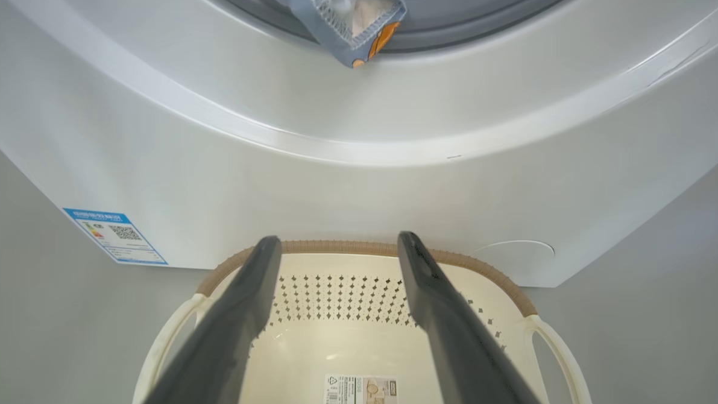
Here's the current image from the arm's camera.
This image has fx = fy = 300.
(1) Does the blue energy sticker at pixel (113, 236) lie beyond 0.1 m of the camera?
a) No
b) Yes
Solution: b) Yes
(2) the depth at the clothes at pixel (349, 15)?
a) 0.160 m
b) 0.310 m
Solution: a) 0.160 m
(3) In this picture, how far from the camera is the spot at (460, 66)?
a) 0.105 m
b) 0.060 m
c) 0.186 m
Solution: c) 0.186 m
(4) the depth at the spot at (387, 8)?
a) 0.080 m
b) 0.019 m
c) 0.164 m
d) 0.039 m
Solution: c) 0.164 m
